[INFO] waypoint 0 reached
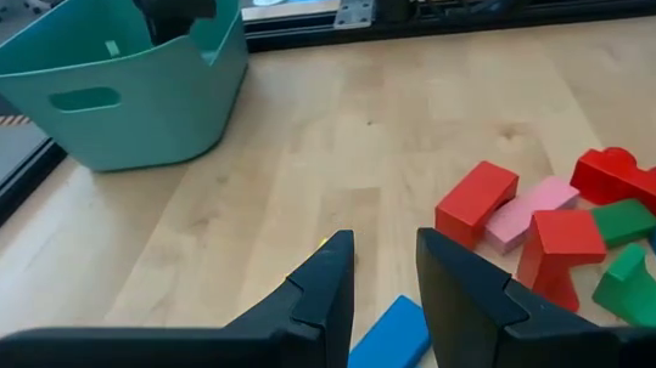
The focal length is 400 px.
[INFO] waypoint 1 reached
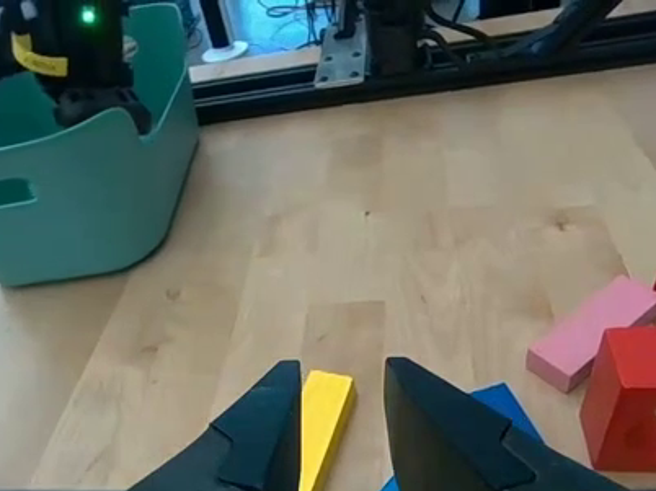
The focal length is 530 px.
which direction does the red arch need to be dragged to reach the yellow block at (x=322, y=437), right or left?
Left.
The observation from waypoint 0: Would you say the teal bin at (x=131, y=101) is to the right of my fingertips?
No.
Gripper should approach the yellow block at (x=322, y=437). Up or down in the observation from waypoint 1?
Down.
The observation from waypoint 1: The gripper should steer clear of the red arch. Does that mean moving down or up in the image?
Up.
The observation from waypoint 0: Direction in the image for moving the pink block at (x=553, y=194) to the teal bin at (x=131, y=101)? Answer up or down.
Up.
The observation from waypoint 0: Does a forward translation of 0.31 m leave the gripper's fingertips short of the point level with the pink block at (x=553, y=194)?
No.
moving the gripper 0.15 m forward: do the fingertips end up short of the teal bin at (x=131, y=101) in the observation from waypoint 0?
Yes.
